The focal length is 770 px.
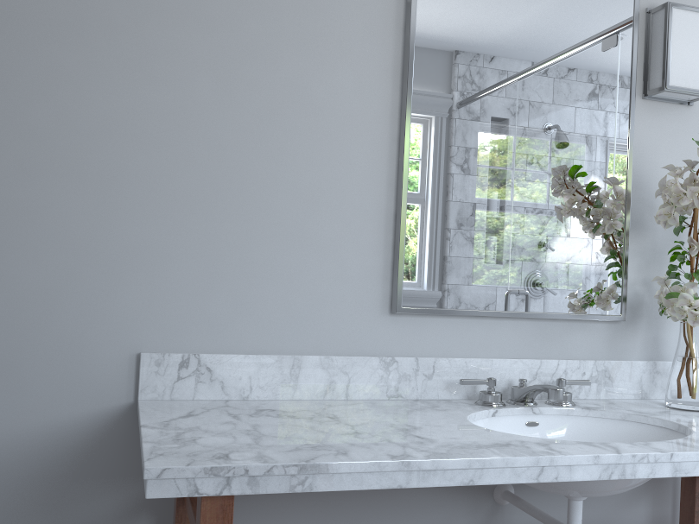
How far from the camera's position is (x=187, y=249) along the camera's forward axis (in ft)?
6.03

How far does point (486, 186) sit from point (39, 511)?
133 cm

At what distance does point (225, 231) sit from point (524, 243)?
799 millimetres

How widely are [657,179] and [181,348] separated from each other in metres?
1.43

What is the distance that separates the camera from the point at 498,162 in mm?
2037

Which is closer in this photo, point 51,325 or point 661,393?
point 51,325

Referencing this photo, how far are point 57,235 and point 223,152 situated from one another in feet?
1.39

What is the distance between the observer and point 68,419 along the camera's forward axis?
1.76 meters

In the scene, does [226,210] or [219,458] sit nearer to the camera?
[219,458]

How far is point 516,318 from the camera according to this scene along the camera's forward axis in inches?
81.8

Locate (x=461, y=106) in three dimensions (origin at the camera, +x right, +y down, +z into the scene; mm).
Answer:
(296, -409, 2007)

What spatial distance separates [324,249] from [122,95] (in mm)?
600

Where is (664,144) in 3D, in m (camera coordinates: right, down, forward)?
(0.93, -0.35, 2.22)

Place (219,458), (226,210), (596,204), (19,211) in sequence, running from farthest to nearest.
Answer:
(596,204), (226,210), (19,211), (219,458)

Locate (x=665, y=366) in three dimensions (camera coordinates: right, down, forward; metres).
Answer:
(0.92, 0.30, 2.19)

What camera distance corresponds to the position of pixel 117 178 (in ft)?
5.89

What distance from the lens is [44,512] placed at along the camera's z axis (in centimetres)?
175

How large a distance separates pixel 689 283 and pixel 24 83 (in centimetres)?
170

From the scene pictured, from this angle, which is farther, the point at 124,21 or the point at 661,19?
the point at 661,19

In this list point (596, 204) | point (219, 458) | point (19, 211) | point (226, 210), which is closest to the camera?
point (219, 458)

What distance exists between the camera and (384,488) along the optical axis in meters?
1.30

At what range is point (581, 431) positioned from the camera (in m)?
1.95

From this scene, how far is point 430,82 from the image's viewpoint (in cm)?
198
